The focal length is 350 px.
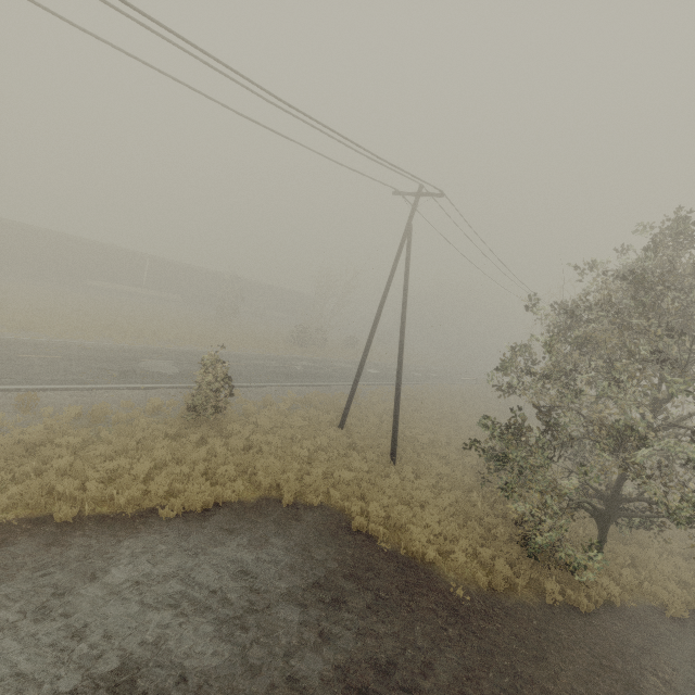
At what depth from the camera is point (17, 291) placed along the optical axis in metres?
28.2

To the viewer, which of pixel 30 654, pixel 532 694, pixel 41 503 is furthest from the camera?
pixel 41 503

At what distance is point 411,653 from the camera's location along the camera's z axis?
7383 millimetres

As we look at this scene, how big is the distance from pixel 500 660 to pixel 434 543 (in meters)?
3.18

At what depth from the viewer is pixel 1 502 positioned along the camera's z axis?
318 inches

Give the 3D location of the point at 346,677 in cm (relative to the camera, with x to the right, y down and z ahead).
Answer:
(-1, 625, 659)

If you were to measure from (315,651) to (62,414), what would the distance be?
1169cm

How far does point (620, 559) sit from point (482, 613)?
7.20 meters

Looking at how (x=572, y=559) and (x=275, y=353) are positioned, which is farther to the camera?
(x=275, y=353)

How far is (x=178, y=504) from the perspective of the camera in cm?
947

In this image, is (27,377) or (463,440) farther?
(463,440)

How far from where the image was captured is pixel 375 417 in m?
19.9

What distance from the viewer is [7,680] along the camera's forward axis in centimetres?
534

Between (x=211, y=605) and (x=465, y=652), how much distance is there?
5664mm

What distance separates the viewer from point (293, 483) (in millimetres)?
11586

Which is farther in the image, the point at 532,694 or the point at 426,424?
the point at 426,424

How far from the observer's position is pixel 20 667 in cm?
554

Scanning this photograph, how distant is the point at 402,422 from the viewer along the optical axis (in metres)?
22.0

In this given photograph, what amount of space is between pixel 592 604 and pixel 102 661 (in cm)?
1191

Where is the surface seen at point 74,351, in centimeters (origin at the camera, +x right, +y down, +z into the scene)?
(-1429, 20, 1819)

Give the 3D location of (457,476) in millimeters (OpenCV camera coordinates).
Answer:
(5003, 5841, 15773)

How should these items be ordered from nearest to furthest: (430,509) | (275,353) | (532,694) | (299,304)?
(532,694)
(430,509)
(275,353)
(299,304)

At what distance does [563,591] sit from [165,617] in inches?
429
